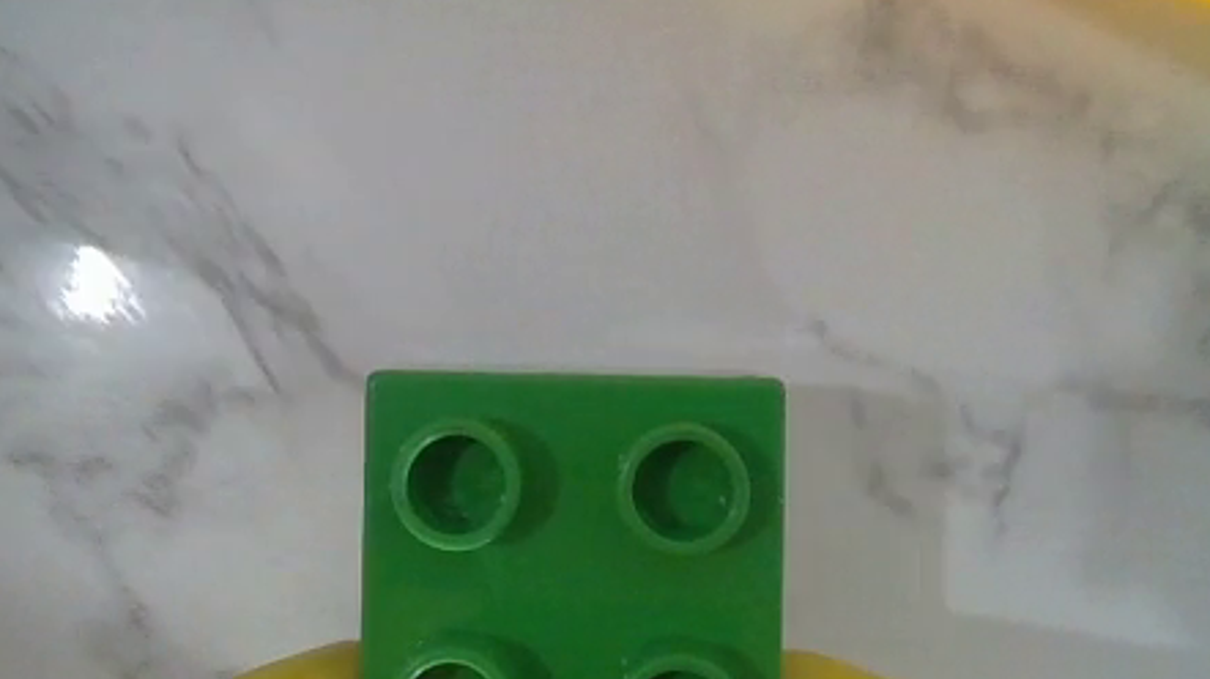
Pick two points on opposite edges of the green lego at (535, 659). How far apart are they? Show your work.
Real size ≈ 3.0 cm
Endpoints: (361, 657), (777, 662)
Size in the image = sqrt((777 - 361)^2 + (662 - 657)^2) = 416 px
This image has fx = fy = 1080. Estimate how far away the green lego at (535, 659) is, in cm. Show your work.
Depth = focal length * real size / size in the image = 1080 * 3.0 / 416 = 7.8 cm
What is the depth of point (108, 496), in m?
0.124
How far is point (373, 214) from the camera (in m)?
0.124
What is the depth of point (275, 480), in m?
0.123
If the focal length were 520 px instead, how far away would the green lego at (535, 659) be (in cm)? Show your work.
Depth = focal length * real size / size in the image = 520 * 3.0 / 416 = 3.8 cm
